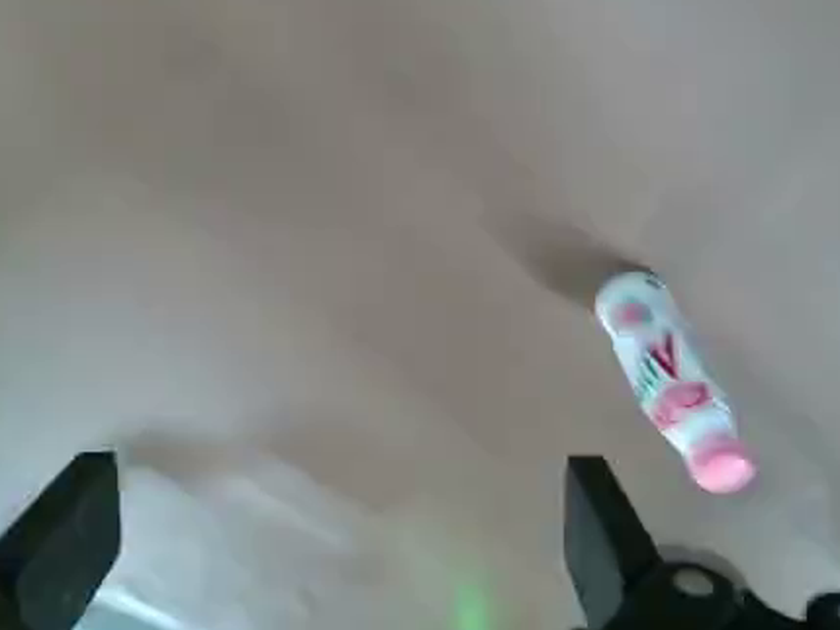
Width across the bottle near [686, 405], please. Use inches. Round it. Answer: 2 in
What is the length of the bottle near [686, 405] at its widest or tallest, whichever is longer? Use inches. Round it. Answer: 8 in
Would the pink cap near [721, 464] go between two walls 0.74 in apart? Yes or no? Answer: no
